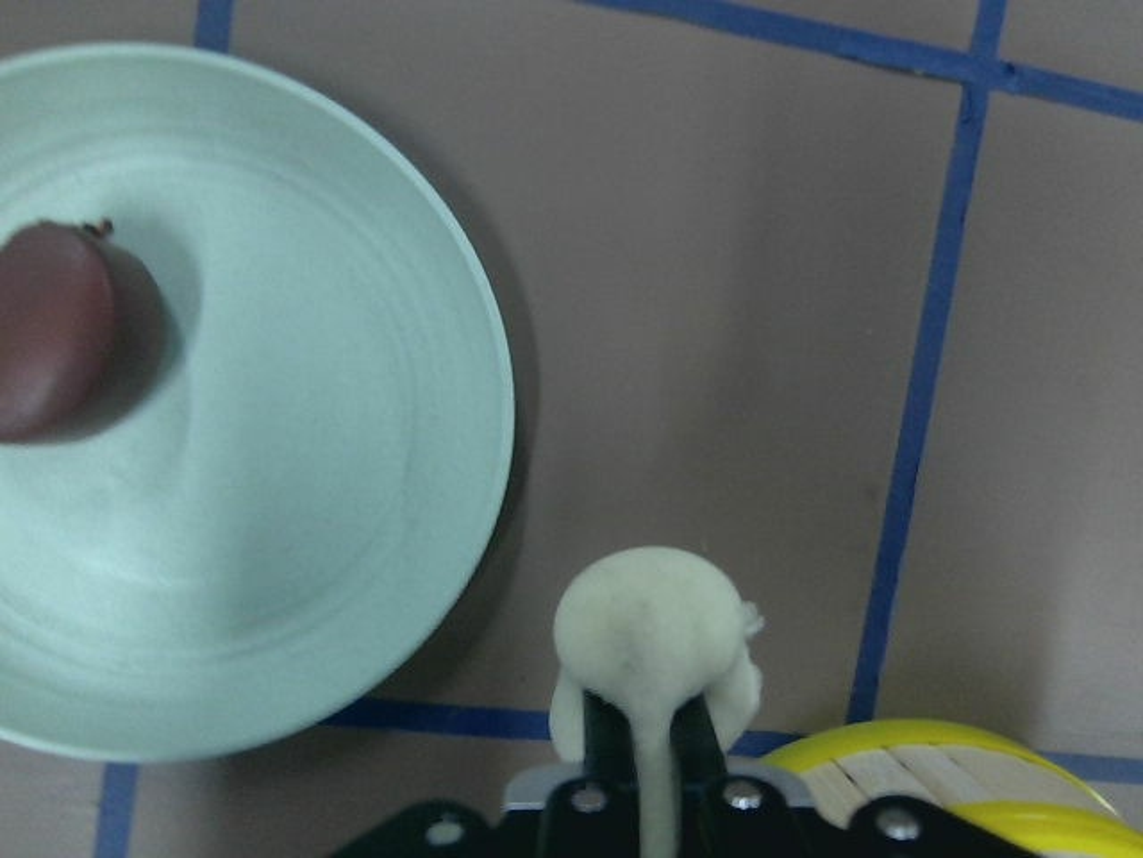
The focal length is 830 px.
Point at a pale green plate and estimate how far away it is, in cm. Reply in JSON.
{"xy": [224, 562], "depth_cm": 25.3}
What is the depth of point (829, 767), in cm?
27.3
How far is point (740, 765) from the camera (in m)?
0.13
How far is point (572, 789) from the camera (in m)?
0.11
